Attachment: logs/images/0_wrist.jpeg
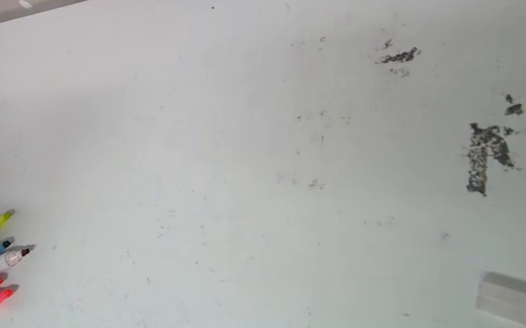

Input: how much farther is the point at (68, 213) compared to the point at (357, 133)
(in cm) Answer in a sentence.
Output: The point at (68, 213) is farther by 6.1 centimeters.
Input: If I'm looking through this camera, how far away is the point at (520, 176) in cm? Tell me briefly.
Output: Depth: 32.0 centimeters.
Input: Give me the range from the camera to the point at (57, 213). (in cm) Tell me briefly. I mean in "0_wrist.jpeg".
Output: About 42.8 centimeters from the camera.
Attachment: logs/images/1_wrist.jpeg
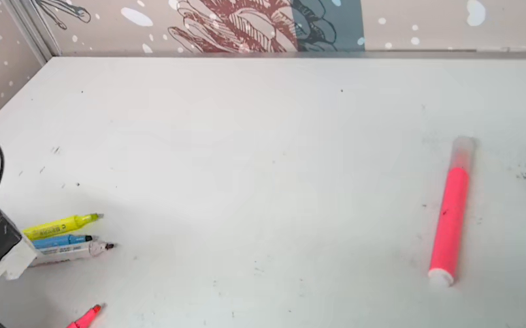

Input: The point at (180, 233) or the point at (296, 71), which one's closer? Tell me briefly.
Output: The point at (180, 233), it seems.
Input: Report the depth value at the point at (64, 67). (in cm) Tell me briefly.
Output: 77.3 centimeters or so.
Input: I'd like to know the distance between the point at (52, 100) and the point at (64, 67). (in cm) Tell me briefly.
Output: approx 10.3 centimeters
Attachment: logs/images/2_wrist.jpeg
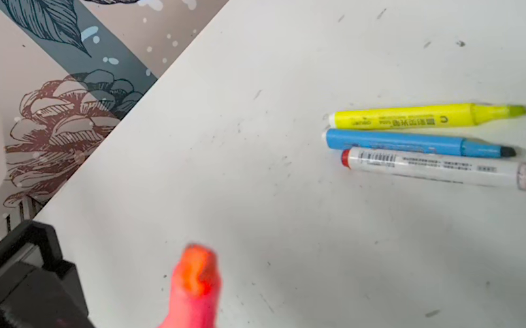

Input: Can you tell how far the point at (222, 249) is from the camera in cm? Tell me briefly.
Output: Roughly 38.9 centimeters.
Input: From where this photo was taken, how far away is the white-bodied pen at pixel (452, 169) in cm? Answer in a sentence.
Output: It's 31.5 centimeters away.
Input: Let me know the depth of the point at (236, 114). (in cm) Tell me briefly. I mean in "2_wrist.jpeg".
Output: Roughly 47.2 centimeters from the viewpoint.
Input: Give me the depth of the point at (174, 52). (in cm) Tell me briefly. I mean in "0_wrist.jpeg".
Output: 45.7 centimeters or so.
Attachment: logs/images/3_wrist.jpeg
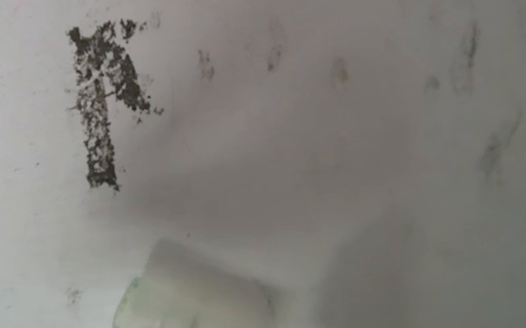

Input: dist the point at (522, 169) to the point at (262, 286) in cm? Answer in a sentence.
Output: My estimate is 6.2 centimeters.
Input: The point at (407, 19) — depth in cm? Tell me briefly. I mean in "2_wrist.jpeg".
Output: Roughly 41.8 centimeters from the viewpoint.
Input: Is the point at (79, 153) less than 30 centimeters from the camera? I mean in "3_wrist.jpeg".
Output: yes
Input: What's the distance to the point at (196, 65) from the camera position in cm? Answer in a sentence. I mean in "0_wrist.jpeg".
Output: Its depth is about 44.0 centimeters.
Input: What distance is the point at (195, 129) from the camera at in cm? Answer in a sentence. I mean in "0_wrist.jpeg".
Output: The camera is 41.1 centimeters from the point at (195, 129).
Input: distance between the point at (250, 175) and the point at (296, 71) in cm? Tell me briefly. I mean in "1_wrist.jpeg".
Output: ~16.6 centimeters
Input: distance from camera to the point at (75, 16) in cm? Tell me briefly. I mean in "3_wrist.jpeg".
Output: Around 12.2 centimeters.
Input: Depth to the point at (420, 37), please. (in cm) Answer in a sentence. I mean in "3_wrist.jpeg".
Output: The point at (420, 37) sits about 11.3 centimeters away.
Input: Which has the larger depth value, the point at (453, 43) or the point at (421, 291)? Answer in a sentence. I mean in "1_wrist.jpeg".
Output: It would be the point at (453, 43).
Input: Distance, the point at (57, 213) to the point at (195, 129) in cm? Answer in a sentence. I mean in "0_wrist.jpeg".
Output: They're about 17.0 centimeters apart.
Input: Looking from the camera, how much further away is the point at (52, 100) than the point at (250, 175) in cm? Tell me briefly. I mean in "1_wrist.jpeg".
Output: Roughly 21.9 centimeters.
